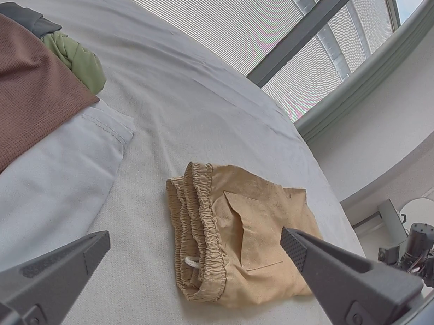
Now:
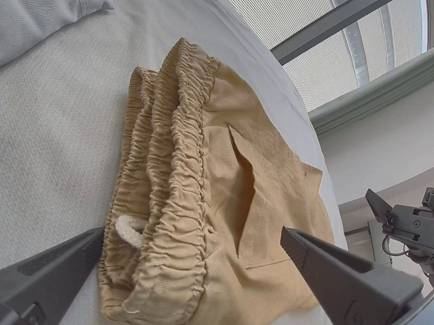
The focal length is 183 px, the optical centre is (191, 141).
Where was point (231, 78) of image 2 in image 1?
[220, 170]
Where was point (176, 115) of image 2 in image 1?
[200, 211]
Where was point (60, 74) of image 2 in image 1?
[131, 195]
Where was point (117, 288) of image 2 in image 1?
[189, 288]
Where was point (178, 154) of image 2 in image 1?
[205, 229]
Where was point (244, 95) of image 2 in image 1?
[229, 172]
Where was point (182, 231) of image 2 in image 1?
[214, 258]
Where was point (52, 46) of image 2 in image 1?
[118, 179]
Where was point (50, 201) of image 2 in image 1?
[152, 260]
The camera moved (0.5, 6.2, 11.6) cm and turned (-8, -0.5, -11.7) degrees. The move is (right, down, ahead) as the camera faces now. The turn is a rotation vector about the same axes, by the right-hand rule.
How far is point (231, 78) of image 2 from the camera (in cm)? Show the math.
Match in image 1: (220, 170)
Lens distortion: small
Corrected for the turn = (220, 170) rotated by (8, 0.5, 11.7) degrees = (217, 150)
Shift in y = 150 − 78 = 72 px
Pixels from centre = 150 − 141 = 9 px
Depth = (focal length × move down − pixels from centre × move ahead) ÷ shift = (183 × 6.2 − 9 × 11.6) ÷ 72 = (1134.6 − 104.4) ÷ 72 = 1030.2 ÷ 72 = 14.3 cm
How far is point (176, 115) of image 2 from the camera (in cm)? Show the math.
Match in image 1: (200, 211)
Lens distortion: small
Corrected for the turn = (200, 211) rotated by (8, 0.5, 11.7) degrees = (190, 184)
Shift in y = 184 − 115 = 69 px
Pixels from centre = 184 − 141 = 43 px
Depth = (focal length × move down − pixels from centre × move ahead) ÷ shift = (183 × 6.2 − 43 × 11.6) ÷ 69 = (1134.6 − 498.8) ÷ 69 = 635.8 ÷ 69 = 9.2 cm
